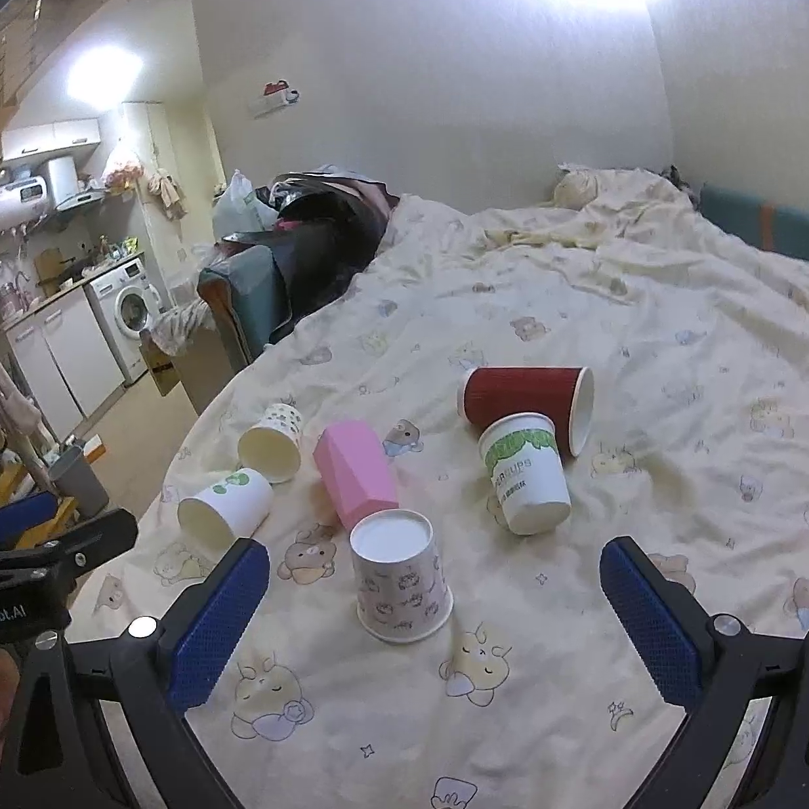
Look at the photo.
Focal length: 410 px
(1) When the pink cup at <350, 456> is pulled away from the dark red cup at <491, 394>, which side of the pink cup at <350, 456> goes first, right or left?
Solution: left
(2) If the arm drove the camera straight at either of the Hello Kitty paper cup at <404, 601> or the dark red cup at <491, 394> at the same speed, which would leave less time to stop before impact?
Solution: the Hello Kitty paper cup
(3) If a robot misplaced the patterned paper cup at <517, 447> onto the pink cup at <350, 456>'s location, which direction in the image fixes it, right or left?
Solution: right
